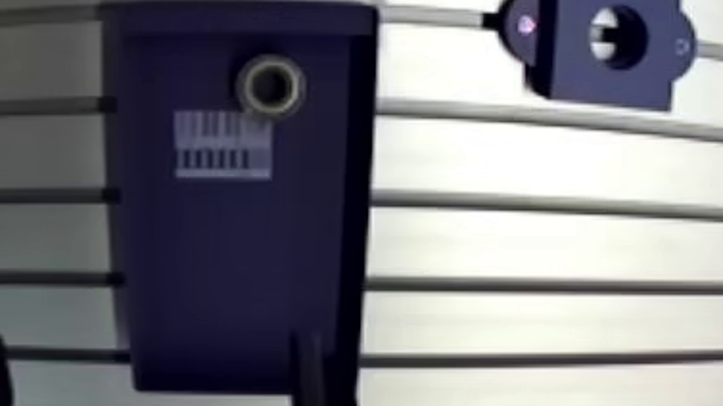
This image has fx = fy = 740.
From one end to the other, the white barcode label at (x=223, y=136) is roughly 50 mm.
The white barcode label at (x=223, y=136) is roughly 35 mm across.
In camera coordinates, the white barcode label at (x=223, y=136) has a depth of 376 mm.
